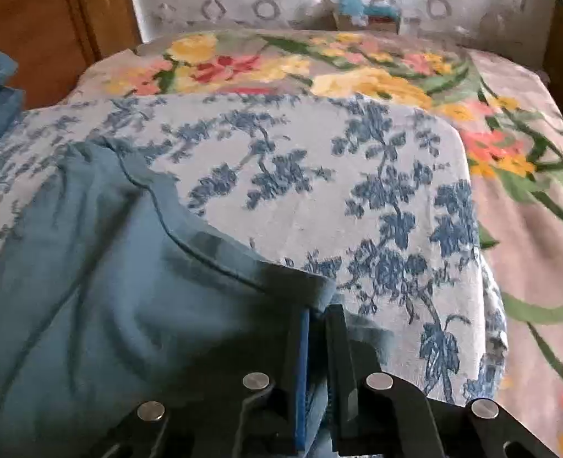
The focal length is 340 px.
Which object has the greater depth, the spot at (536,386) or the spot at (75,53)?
spot at (75,53)
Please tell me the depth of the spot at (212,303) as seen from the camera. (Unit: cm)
15.0
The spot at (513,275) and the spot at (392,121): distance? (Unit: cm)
32.6
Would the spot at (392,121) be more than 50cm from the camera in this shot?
no
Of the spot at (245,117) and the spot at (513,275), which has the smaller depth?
spot at (245,117)
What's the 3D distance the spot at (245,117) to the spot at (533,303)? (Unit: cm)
43.0
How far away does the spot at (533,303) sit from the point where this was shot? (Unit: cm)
38.3
